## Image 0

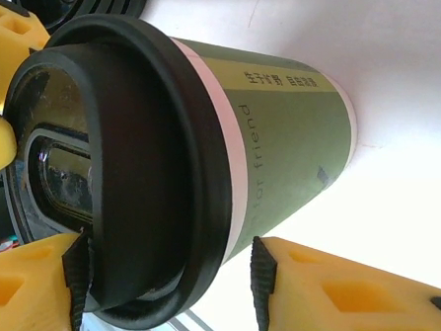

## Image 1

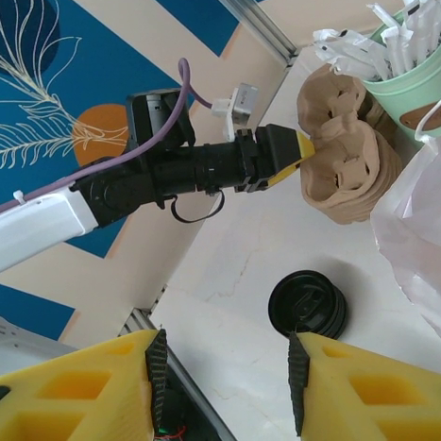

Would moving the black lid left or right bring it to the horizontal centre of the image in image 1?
left

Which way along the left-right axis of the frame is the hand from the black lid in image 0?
right

